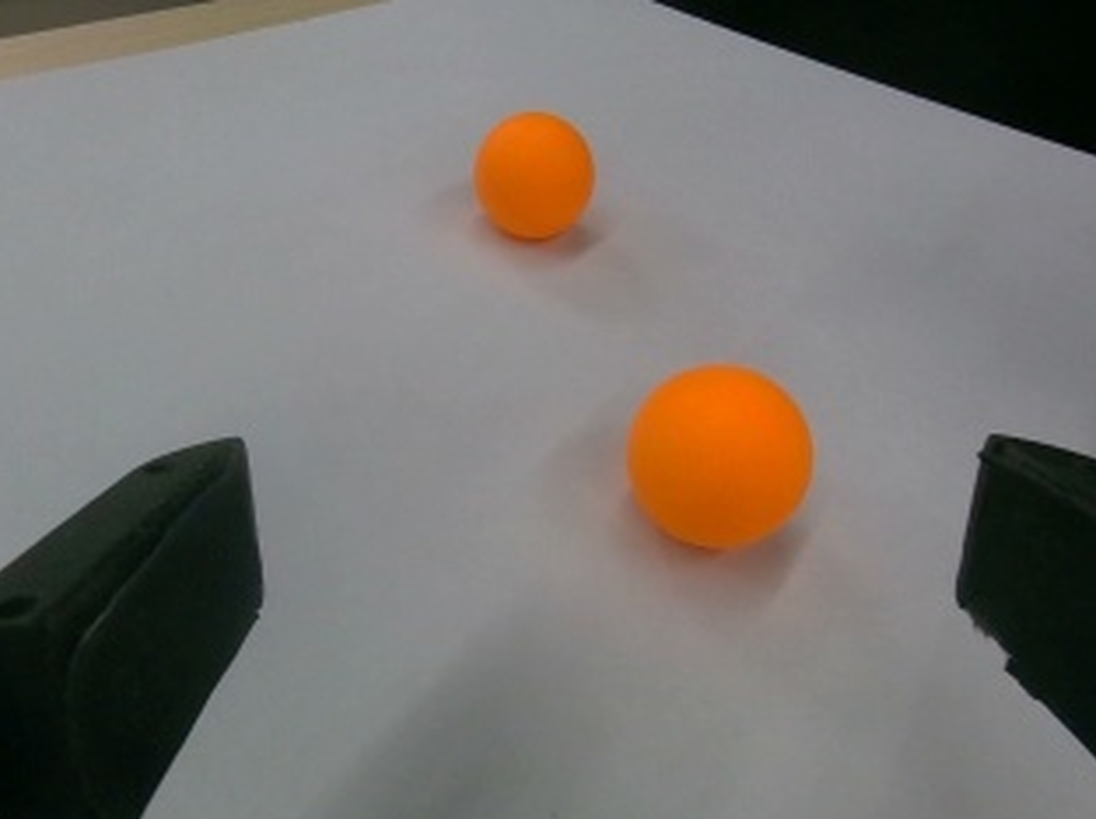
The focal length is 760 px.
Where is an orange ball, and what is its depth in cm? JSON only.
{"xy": [723, 435], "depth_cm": 15.1}
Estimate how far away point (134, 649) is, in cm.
6.4
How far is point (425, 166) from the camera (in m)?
0.29
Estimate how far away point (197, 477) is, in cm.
7.6
